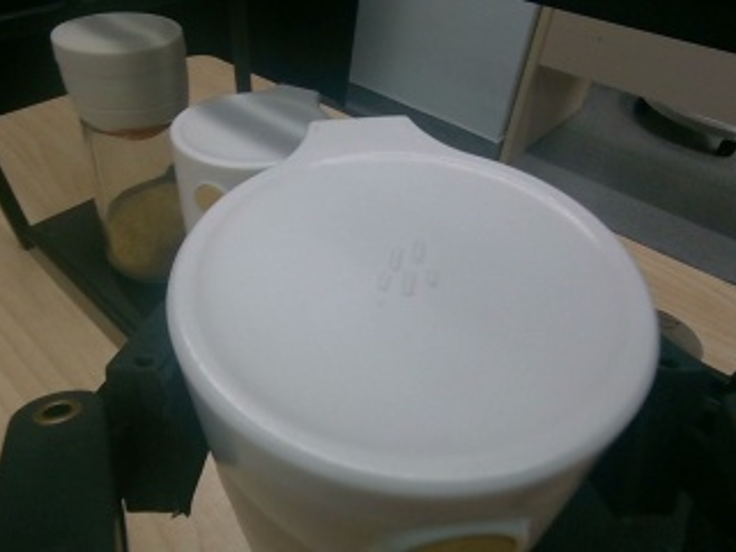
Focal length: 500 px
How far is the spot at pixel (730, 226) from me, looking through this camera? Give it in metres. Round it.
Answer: 1.57
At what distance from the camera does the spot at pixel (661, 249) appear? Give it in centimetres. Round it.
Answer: 146
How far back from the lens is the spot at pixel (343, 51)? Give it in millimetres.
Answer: 1470
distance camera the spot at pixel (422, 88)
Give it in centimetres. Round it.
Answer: 167
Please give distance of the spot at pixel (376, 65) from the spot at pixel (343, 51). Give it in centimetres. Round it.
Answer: 26
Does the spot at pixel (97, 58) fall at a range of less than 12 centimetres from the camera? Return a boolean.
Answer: false
